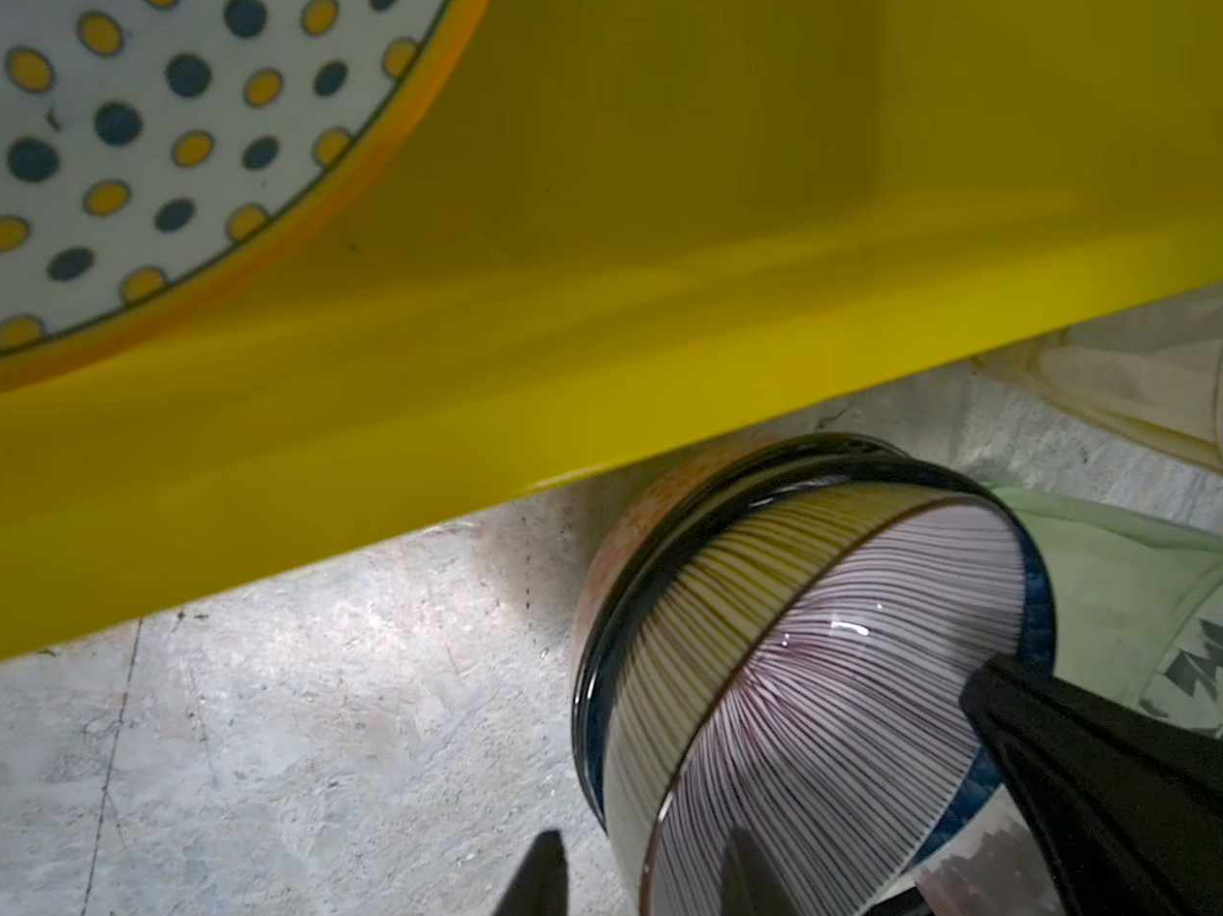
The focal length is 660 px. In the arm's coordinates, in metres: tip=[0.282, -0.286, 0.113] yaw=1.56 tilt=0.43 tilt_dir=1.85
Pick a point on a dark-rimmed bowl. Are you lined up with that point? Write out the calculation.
Dark-rimmed bowl: at (595, 635)
Going straight down, the gripper lands at: (483, 557)
Error right in the picture ≈ 0.012 m
Error up in the picture ≈ 0.006 m (measured in the arm's xy plane; from this camera angle, the point appears below the landing spot)
Picture right, in the arm's axes = (cos(yaw), sin(yaw)) = (cos(1.56), sin(1.56)) = (0.011, 1.000)
Picture up, in the arm's axes = (-sin(yaw), cos(yaw)) = (-1.000, 0.011)
Move = error right * picture right + error up * picture up = 0.012 * (0.011, 1.000) + 0.006 * (-1.000, 0.011) = (-0.006, 0.012) m
Target = tip + move = (0.282, -0.286) + (-0.006, 0.012) = (0.276, -0.274) m
Distance to move = sqrt((-0.006)^2 + 0.012^2) = 0.013 m
Lined up (within 0.02 m)? 0.013 < 0.02, so yes
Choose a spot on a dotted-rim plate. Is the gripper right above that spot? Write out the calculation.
Dotted-rim plate: at (27, 111)
Going straight down, the gripper lands at: (483, 557)
Error right in the picture ≈ -0.066 m
Error up in the picture ≈ 0.096 m
Picture right, in the arm's axes = (cos(yaw), sin(yaw)) = (cos(1.56), sin(1.56)) = (0.011, 1.000)
Picture up, in the arm's axes = (-sin(yaw), cos(yaw)) = (-1.000, 0.011)
Move = error right * picture right + error up * picture up = -0.066 * (0.011, 1.000) + 0.096 * (-1.000, 0.011) = (-0.097, -0.065) m
Target = tip + move = (0.282, -0.286) + (-0.097, -0.065) = (0.185, -0.351) m
Distance to move = sqrt((-0.097)^2 + (-0.065)^2) = 0.117 m
Lined up (within 0.02 m)? 0.117 >= 0.02, so no
